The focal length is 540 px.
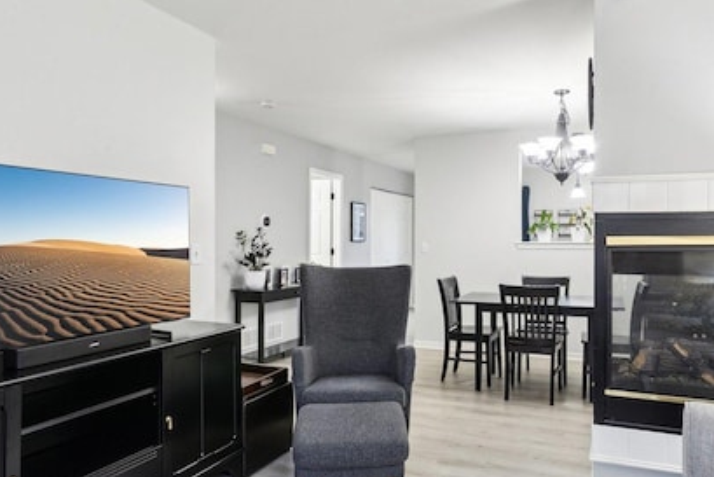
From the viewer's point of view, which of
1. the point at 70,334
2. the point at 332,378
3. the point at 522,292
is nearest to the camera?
the point at 70,334

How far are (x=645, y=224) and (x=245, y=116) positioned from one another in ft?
13.6

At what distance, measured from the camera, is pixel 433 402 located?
13.0 ft

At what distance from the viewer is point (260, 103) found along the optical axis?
5.03 m

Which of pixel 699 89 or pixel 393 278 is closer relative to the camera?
pixel 699 89

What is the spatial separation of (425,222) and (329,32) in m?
3.18

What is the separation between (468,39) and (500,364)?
281cm

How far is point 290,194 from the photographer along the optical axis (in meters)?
6.38

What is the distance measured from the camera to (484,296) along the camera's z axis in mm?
4834

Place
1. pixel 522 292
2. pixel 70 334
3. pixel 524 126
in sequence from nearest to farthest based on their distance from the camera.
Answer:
pixel 70 334 < pixel 522 292 < pixel 524 126

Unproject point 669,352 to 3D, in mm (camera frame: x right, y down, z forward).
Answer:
(1422, 516, 2325)

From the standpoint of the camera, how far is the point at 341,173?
750 cm

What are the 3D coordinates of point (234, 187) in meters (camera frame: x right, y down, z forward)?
(-1.19, -0.50, 5.51)

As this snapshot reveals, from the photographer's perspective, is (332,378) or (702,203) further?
(332,378)

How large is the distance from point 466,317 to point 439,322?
0.35 m

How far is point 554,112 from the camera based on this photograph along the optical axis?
16.4 feet

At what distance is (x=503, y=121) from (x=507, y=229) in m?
1.15

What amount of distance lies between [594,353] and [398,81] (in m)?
2.62

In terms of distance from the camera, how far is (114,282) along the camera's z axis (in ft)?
7.91

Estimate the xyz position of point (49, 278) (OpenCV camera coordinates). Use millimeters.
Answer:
(-1160, 155, 2186)

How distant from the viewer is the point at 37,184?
7.13 feet

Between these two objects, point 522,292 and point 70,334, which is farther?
point 522,292

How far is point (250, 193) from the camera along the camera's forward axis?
573 cm
